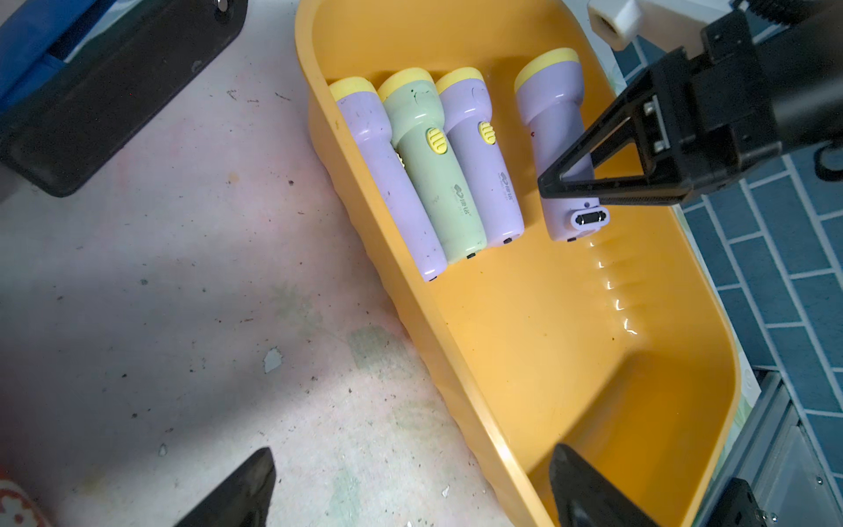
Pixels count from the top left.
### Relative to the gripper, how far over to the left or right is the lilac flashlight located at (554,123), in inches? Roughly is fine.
4 inches right

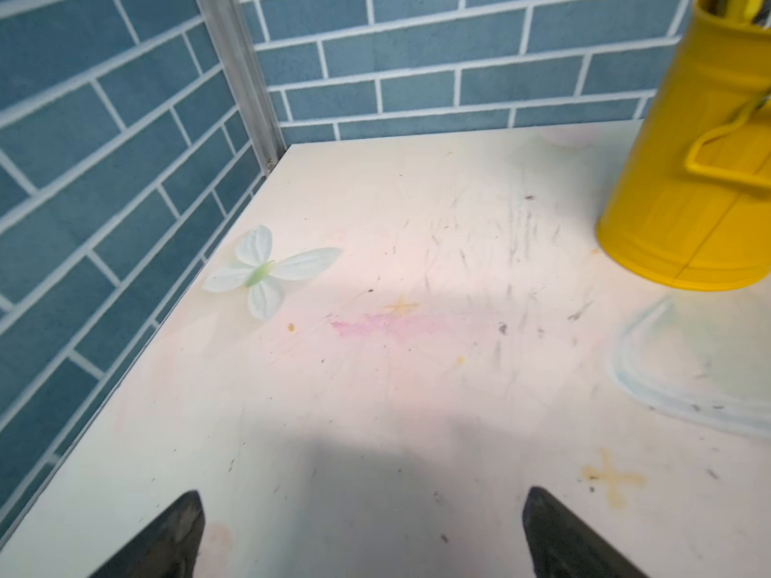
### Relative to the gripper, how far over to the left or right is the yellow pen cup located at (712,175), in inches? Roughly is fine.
6 inches right

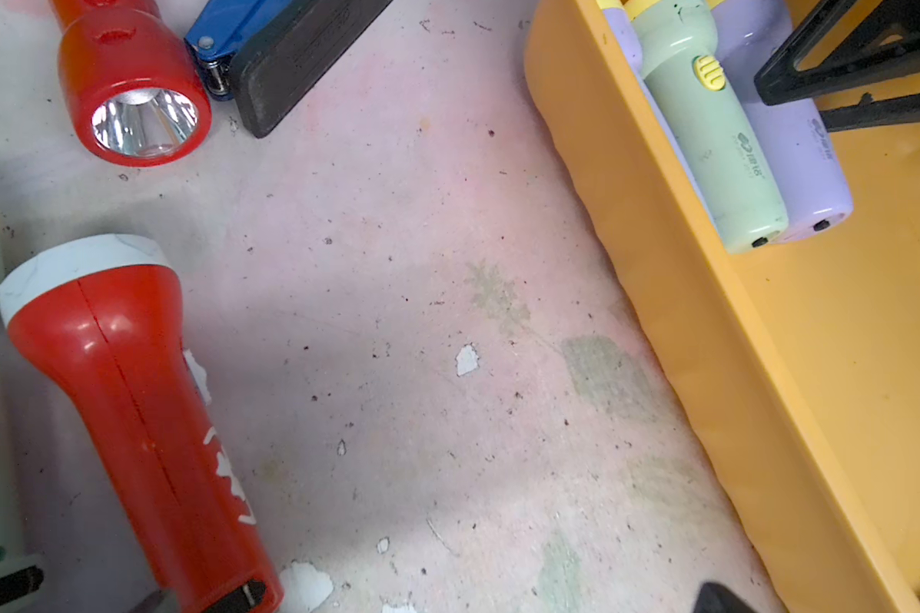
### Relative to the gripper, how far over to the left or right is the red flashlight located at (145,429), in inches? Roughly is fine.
3 inches left

